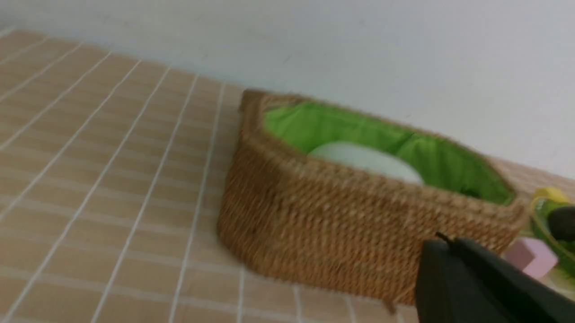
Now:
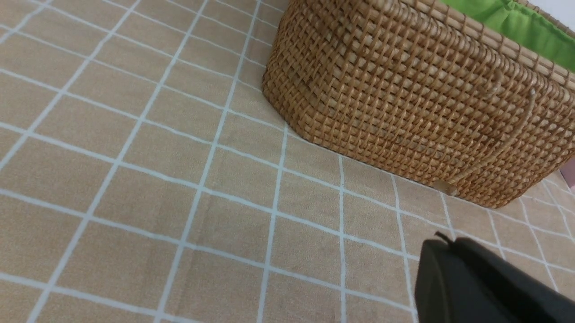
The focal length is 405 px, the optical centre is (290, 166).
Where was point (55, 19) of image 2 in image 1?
[27, 214]
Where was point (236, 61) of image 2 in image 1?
[191, 217]
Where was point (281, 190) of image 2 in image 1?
out of view
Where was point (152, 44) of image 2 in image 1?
[116, 216]
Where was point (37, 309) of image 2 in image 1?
out of view
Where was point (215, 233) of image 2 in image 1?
out of view
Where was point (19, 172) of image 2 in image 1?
out of view
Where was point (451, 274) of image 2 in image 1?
on the gripper
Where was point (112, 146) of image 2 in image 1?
out of view
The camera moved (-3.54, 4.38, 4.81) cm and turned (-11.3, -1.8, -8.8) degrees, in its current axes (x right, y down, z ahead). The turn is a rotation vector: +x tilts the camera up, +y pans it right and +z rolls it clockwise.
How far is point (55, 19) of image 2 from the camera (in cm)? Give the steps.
Same point in image 1: (27, 214)
Lens distortion: small
With the camera's turn undone = (27, 214) rotated by (11.3, 1.8, 8.8) degrees = (45, 95)
Disparity in y = 95 - 19 = 76 px
Pixels from centre = 95 - 166 = -71 px
Depth = (focal length * move down - pixels from centre * move ahead) / disparity = (405 * 4.38 - (-71) * 4.81) / 76 = (1773.9 - (-341.51)) / 76 = 2115.41 / 76 = 27.8 cm
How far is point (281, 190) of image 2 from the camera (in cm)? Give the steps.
Same point in image 1: out of view, so can't triangulate
Depth by eye: about 26.7 cm
